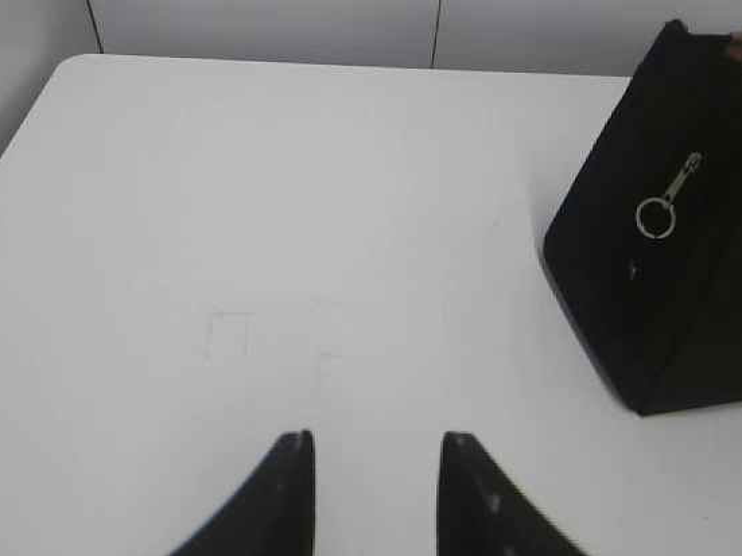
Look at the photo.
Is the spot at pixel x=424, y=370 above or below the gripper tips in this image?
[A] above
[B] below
[A] above

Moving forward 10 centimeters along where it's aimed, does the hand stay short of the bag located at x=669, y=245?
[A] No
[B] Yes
[B] Yes

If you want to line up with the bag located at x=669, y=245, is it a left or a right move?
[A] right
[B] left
[A] right

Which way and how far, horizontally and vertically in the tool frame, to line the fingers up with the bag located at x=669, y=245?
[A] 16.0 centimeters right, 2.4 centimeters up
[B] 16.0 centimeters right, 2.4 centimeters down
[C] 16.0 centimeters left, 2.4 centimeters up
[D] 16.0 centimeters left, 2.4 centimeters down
[B] 16.0 centimeters right, 2.4 centimeters down

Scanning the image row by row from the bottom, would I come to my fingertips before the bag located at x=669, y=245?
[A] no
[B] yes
[B] yes

